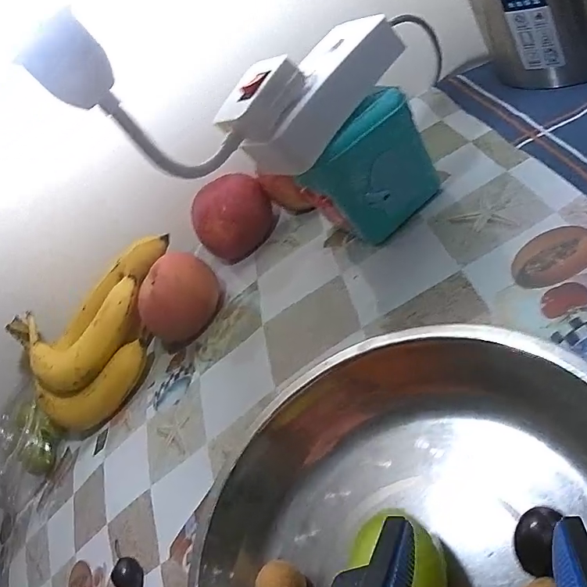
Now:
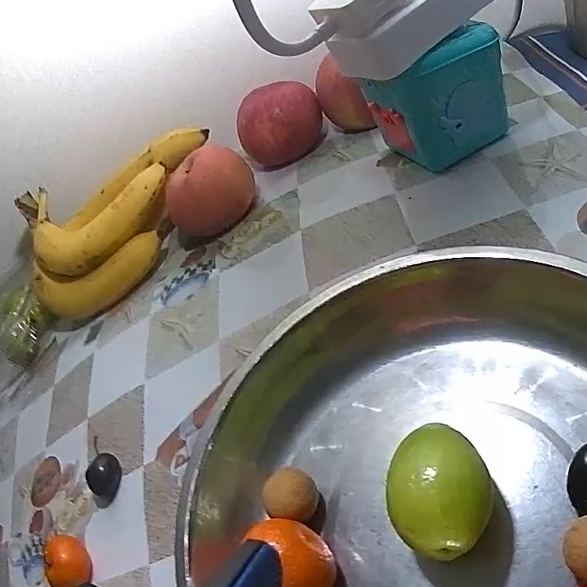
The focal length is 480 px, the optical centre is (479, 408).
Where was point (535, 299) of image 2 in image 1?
[468, 372]
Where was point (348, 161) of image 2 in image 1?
[298, 245]
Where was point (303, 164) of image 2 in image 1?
[260, 254]
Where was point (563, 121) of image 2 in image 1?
[493, 164]
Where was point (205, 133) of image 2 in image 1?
[165, 239]
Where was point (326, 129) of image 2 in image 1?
[277, 213]
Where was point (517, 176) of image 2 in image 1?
[450, 236]
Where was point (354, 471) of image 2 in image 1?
[332, 555]
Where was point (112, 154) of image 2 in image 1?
[86, 268]
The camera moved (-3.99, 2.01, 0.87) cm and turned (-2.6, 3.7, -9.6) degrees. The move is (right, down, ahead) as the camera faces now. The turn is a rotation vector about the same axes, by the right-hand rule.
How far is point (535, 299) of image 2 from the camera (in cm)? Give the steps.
Match in image 1: (468, 372)
Lens distortion: small
With the camera's turn undone = (468, 372) rotated by (2.6, -3.7, 9.6) degrees = (445, 346)
Parallax in x = 445 - 535 = -90 px
Pixels from centre = 445 - 479 = -34 px
Depth = (focal length * move right - pixels from centre * move ahead) / parallax = (480 * (-3.99) - (-34) * 0.87) / (-90) = (-1915.2 - (-29.58)) / (-90) = -1885.62 / (-90) = 21.0 cm
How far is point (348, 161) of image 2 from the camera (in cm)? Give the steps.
Match in image 1: (298, 245)
Lens distortion: too large to triangulate
Estimated depth ~ 32.0 cm
